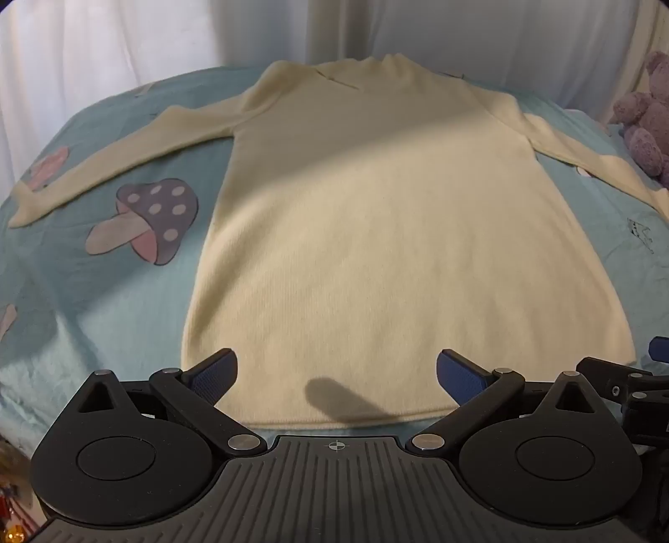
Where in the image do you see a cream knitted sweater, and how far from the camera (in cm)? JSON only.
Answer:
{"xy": [376, 234], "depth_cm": 25.4}

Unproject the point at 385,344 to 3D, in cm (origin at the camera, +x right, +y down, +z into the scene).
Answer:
(3.2, 4.5, 20.3)

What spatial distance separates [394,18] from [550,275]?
0.584 meters

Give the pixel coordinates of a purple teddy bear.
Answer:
(648, 113)

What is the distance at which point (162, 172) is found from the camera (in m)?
0.312

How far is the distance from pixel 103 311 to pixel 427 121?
0.421m

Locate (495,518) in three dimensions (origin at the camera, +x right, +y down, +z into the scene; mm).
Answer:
(27, 41, 36)

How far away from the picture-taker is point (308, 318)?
0.702 feet

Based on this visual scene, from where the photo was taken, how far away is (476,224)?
26.2 centimetres

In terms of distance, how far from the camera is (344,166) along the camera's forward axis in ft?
0.995

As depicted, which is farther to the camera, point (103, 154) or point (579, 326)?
point (103, 154)

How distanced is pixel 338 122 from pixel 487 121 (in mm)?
216

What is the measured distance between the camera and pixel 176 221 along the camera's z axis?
0.267 m

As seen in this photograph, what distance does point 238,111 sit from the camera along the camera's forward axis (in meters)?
0.380

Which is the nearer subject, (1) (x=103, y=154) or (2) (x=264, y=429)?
(2) (x=264, y=429)

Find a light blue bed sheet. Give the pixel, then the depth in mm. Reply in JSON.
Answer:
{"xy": [105, 301], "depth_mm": 219}

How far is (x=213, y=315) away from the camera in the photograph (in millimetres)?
214

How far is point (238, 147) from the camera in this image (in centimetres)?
32.8

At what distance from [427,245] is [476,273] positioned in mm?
46

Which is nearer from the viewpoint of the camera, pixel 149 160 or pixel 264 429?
pixel 264 429
